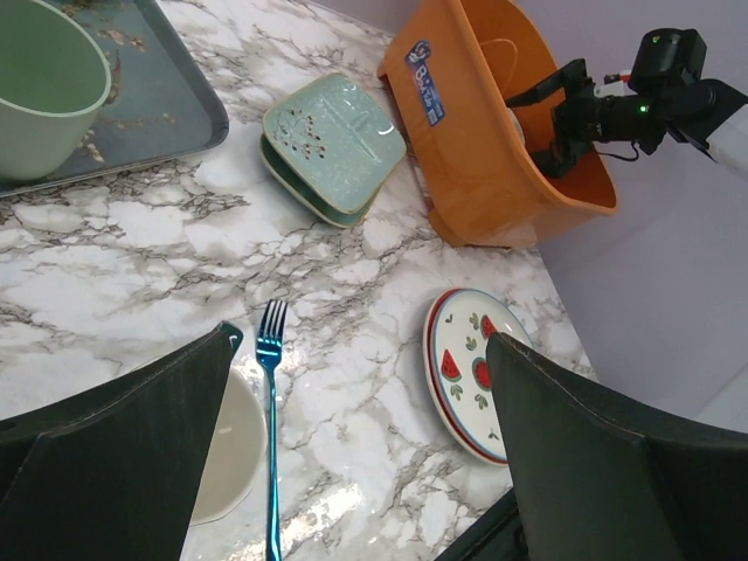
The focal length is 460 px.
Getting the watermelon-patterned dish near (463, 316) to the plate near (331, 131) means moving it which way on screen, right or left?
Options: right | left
left
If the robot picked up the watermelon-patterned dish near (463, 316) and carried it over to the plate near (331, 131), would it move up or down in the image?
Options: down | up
up
